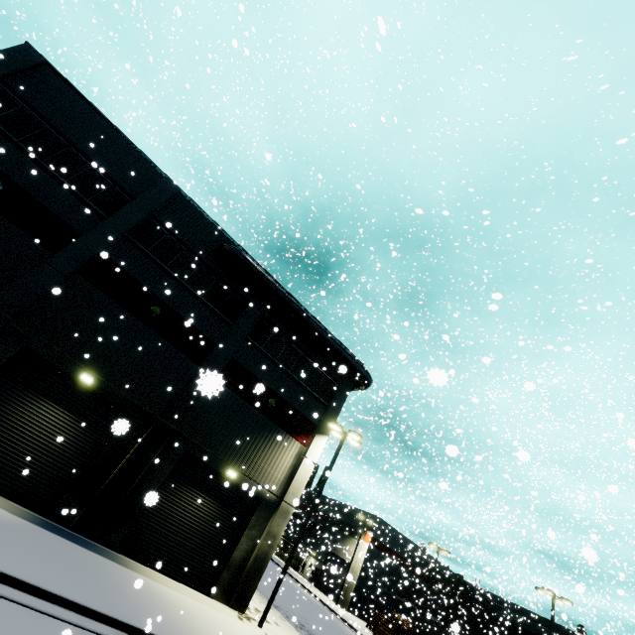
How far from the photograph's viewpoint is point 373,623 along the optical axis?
35250 mm

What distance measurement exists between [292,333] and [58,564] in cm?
1391

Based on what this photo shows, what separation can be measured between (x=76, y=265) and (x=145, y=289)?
295 cm

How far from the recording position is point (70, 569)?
9617 millimetres

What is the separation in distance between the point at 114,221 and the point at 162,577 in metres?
16.1

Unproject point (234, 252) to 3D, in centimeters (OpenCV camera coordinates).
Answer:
(-464, -364, 1780)

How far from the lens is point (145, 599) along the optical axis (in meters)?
10.6

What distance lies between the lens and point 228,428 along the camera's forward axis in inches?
659

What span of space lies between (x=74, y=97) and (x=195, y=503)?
2104 cm

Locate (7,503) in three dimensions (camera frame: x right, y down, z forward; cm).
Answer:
(-1100, 660, 1127)

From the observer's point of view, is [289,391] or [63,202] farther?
[289,391]

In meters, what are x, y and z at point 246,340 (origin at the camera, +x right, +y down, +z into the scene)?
(-4.11, 1.35, 18.38)

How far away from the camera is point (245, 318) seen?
18.4 m

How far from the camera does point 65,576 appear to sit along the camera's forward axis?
356 inches

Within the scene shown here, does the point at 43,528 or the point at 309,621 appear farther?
the point at 309,621

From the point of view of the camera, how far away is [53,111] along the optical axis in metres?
15.2

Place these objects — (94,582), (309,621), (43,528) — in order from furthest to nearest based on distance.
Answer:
(309,621), (43,528), (94,582)

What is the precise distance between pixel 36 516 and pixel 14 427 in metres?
3.47

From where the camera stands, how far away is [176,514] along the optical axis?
14.9 m

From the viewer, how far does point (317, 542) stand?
4856 centimetres

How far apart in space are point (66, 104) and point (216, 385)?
2109cm

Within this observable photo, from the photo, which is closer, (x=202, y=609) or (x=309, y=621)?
(x=202, y=609)

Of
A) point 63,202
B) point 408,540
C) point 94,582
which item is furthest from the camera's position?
point 408,540
